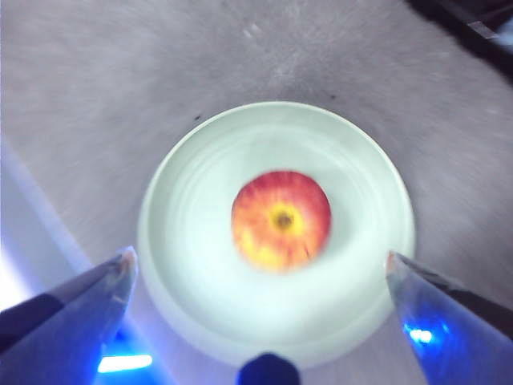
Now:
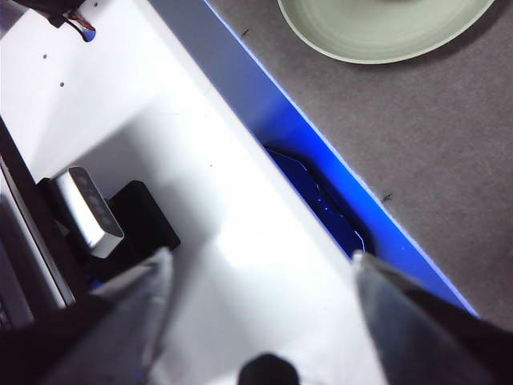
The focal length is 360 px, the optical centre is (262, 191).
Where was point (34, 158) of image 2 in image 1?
out of view
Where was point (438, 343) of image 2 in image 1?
on the gripper
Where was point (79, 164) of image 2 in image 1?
out of view
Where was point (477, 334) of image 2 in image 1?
on the gripper
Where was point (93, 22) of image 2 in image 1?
out of view
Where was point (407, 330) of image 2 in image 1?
on the gripper
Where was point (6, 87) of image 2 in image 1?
out of view
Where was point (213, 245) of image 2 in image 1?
out of view
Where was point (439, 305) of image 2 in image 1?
on the gripper
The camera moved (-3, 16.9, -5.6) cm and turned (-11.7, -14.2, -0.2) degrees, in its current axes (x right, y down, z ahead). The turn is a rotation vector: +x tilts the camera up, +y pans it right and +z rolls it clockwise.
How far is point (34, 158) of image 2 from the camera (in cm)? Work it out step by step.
In image 1: out of view, so can't triangulate
Depth by eye ~ 44.4 cm
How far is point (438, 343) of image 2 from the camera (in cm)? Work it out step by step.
In image 1: it moves with the camera, so can't triangulate
Depth by eye ~ 8.2 cm
